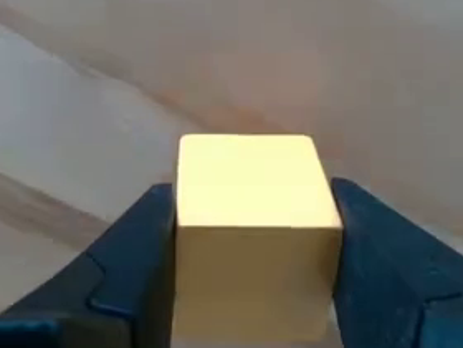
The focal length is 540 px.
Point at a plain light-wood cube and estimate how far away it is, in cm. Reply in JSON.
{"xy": [255, 221], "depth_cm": 9.1}
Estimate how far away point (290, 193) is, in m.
0.098
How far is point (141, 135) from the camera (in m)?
0.132
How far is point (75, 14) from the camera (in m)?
0.125
